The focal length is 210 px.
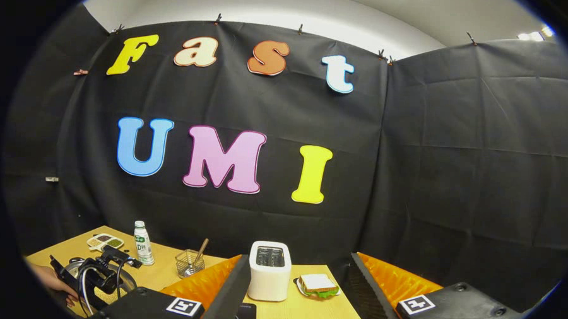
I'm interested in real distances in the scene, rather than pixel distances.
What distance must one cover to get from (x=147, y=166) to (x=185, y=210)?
0.322 m

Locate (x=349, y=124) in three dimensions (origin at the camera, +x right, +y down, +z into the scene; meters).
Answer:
(0.362, -0.225, 1.073)

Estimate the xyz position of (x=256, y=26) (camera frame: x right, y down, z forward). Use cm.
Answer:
(-19.7, -97.1, 103.6)

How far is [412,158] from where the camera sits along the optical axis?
899mm

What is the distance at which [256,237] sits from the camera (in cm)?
94.1

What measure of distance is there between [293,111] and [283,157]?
0.272 metres

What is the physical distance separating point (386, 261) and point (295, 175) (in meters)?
0.715

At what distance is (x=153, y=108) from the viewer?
865 mm

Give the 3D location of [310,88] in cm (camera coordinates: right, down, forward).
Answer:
(14.1, -44.3, 104.4)

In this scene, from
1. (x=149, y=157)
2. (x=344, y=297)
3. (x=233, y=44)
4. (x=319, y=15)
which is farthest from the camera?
(x=319, y=15)

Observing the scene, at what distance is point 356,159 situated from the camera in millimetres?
1068

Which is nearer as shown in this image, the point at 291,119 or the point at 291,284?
the point at 291,284

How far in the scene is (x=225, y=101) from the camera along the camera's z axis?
0.956m

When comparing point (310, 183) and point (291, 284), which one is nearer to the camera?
point (291, 284)

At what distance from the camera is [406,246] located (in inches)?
30.08

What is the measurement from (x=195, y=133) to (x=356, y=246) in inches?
44.66

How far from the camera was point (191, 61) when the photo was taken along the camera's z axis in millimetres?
922

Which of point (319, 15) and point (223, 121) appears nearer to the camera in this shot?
point (223, 121)

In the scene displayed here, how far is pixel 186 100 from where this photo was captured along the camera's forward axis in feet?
3.006

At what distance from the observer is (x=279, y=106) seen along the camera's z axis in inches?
39.55

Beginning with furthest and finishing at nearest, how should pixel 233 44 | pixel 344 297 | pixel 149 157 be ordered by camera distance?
pixel 233 44 → pixel 149 157 → pixel 344 297

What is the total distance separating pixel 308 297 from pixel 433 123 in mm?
1054

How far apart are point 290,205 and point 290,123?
467 mm
